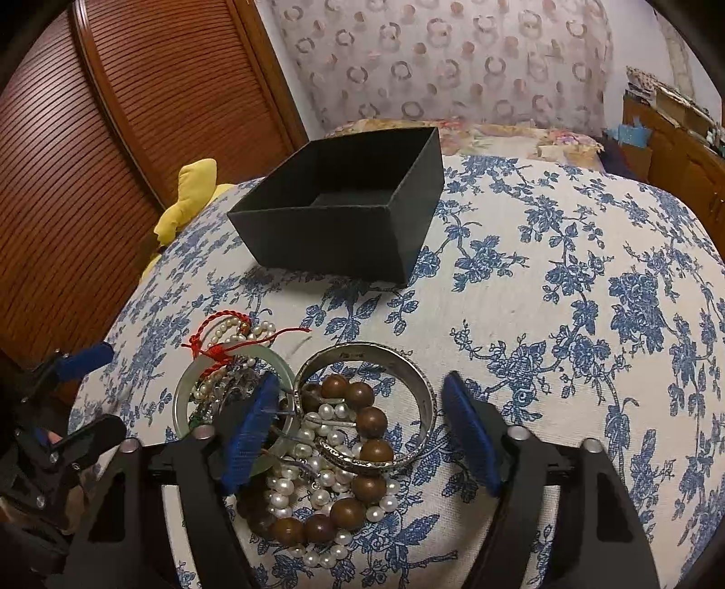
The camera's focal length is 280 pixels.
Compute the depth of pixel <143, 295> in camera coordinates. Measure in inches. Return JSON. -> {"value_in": 10.9}
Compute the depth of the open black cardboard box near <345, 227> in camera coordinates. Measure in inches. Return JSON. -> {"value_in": 5.7}
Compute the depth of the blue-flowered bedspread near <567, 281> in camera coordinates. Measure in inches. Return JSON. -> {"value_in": 5.2}
